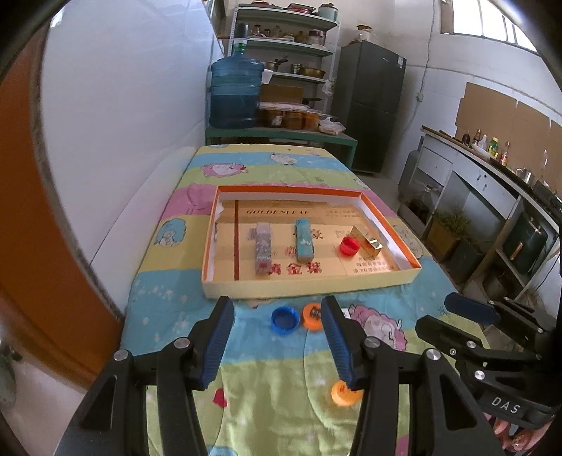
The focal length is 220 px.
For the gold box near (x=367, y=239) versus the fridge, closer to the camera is the gold box.
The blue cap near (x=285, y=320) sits 0.222 m from the camera.
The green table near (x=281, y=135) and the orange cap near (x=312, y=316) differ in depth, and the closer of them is the orange cap.
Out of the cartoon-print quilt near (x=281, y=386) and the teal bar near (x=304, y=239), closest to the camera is the cartoon-print quilt.
